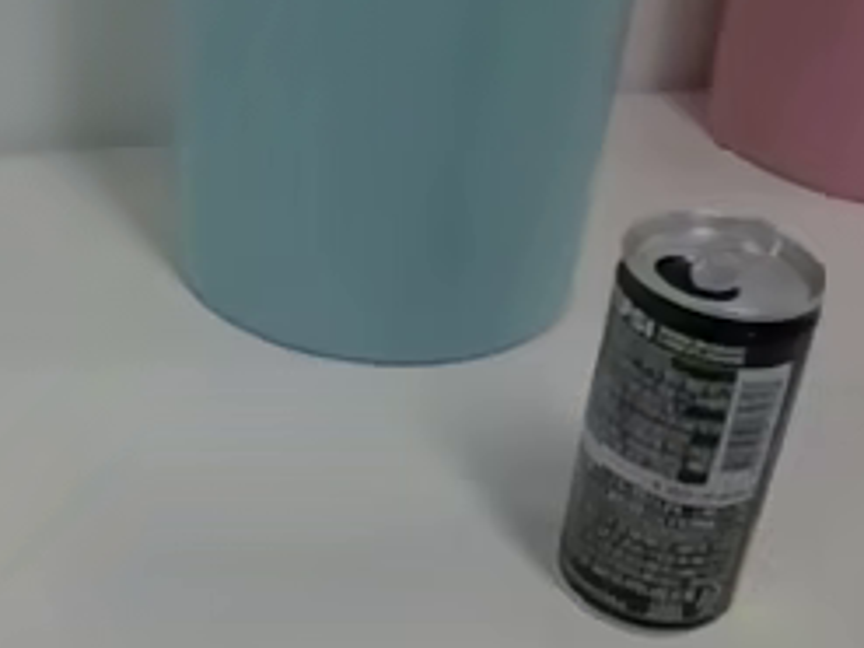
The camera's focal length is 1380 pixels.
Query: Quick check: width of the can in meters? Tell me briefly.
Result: About 0.049 m, judging by the image.
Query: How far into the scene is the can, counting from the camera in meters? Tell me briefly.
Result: 0.331 m.
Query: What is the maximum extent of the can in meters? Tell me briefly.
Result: Looks like 0.113 m.
